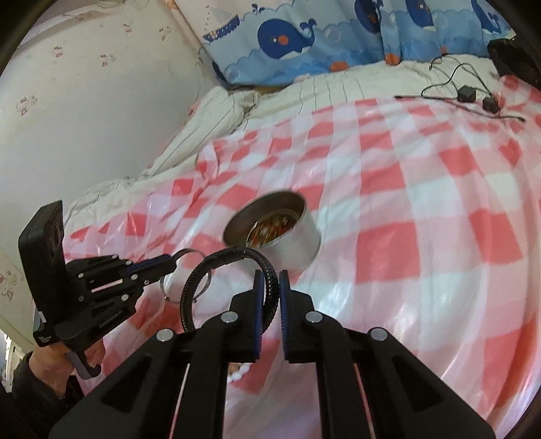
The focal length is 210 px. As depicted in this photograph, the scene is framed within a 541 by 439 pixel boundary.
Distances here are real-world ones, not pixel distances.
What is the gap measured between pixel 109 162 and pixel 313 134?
90.4cm

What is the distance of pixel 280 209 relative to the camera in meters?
0.251

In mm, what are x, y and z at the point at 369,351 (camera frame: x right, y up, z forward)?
(35, -45, 59)

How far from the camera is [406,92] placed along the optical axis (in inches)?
15.29

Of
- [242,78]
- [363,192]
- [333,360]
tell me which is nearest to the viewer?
[333,360]

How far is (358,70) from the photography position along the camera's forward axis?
61.4 centimetres

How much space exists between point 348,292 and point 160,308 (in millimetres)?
230

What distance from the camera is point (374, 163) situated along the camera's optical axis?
0.255m

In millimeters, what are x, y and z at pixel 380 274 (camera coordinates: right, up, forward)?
(88, -38, 149)

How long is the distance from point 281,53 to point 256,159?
0.673 metres

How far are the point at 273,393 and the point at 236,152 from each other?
0.532 m

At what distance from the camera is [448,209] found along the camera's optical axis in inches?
5.51

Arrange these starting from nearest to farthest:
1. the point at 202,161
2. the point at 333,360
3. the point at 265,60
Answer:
the point at 333,360
the point at 202,161
the point at 265,60

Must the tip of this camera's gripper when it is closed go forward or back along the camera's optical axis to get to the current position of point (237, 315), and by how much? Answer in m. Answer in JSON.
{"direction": "back", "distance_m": 0.050}

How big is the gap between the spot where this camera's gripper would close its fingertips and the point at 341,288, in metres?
0.067

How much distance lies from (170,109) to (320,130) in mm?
974

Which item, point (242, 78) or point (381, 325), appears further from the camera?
point (242, 78)

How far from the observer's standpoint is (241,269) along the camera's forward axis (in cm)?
23.7

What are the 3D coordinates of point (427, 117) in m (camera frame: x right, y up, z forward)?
(0.292, 0.205, 0.268)

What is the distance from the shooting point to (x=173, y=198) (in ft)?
1.588

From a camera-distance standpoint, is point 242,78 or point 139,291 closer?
point 139,291

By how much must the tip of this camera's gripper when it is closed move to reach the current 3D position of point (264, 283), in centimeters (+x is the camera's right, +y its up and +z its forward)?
(-0.5, 0.6, -1.9)

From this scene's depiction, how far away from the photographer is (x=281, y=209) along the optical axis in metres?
0.250

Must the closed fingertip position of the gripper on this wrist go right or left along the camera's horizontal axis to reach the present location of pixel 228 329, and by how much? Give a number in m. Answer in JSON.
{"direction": "left", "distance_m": 0.018}

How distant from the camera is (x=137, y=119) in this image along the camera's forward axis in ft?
2.656

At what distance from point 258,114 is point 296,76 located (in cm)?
28.4
